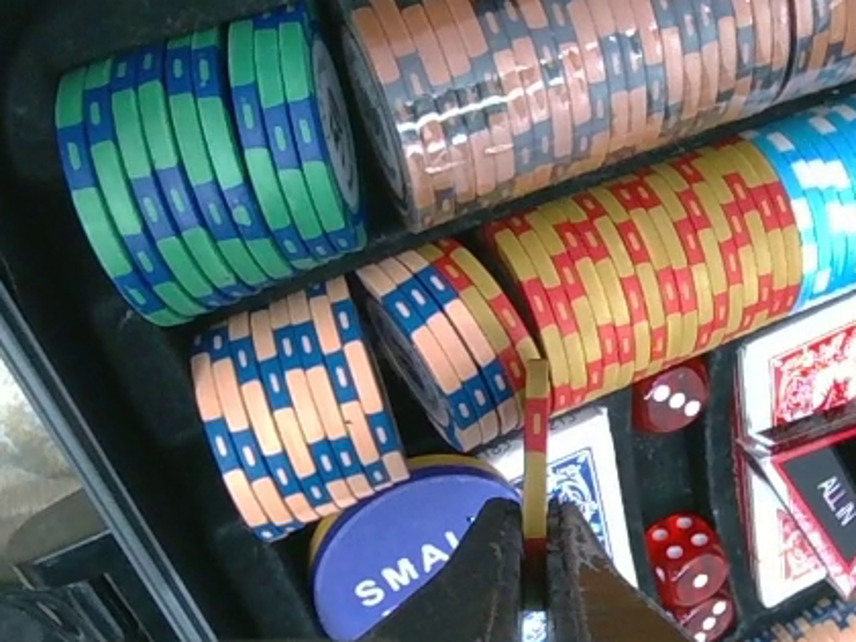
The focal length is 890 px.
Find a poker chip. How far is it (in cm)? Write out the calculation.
Position in the image: (204, 129)
Edges: (77, 211), (347, 127)
Size in the image = √((347 - 77)² + (211 - 127)²) = 283 px
Physical size ≈ 3.7 cm
Distance from the camera = focal length × physical size / size in the image = 890 × 3.7 / 283 = 11.6 cm
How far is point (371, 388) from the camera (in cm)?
14.4
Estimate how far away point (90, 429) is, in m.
0.123
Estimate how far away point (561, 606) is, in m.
0.097
